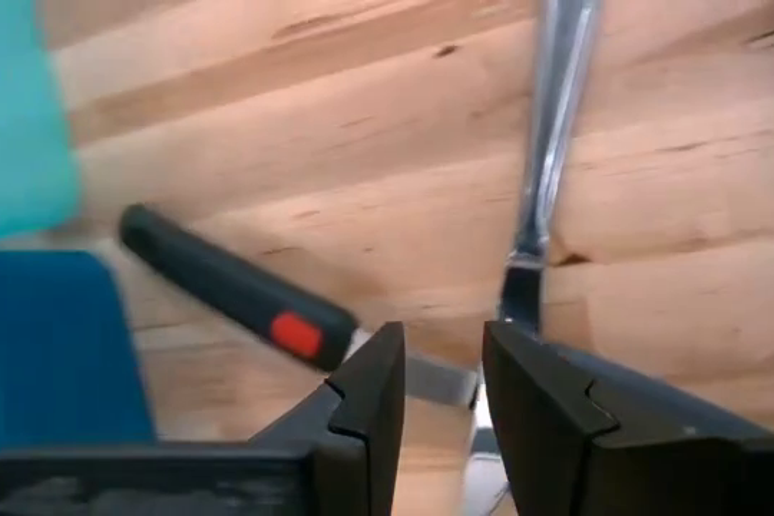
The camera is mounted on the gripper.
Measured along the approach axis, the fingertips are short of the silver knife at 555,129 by 77 mm.
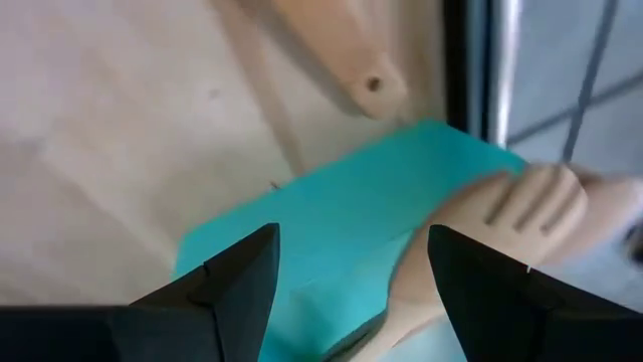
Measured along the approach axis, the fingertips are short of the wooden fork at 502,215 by 43 mm.
